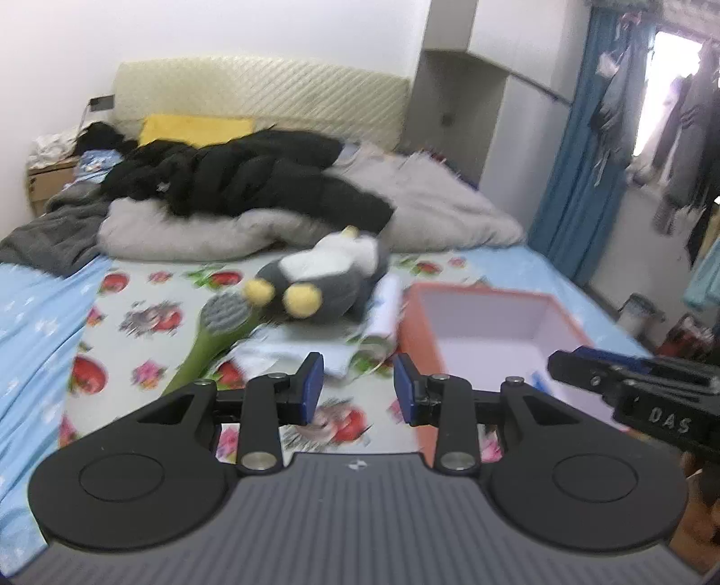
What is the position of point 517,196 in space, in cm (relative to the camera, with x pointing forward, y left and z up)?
(221.1, -115.7, 63.0)

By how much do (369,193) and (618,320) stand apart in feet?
6.705

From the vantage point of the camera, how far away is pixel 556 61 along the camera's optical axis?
162.3cm

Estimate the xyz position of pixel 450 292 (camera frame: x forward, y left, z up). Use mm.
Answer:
(576, -160, -17)

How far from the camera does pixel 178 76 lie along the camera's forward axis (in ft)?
4.661

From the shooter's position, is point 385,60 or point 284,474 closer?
point 284,474

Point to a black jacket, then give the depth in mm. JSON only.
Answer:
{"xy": [243, 176], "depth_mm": 765}

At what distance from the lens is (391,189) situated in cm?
108.8

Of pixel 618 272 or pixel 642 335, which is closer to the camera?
pixel 642 335

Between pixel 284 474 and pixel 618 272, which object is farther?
pixel 618 272

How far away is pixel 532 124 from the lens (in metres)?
1.882

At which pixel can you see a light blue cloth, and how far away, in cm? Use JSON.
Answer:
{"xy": [288, 356], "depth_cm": 47.8}

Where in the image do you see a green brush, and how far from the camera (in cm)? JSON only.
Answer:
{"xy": [216, 329], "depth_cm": 49.6}

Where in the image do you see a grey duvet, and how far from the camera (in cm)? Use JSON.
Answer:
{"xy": [432, 212], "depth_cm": 102.9}

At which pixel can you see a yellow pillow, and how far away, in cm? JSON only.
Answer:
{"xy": [194, 128], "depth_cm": 150.0}

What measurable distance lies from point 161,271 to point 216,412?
2.221 feet

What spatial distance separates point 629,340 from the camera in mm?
724

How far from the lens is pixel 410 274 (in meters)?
0.819

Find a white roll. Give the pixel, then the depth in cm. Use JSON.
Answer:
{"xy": [383, 311], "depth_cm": 59.1}

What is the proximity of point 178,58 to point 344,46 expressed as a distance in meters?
1.000

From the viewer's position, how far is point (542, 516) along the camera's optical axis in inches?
1.54

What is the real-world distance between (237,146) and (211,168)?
7.60 inches

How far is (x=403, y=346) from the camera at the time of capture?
0.569m
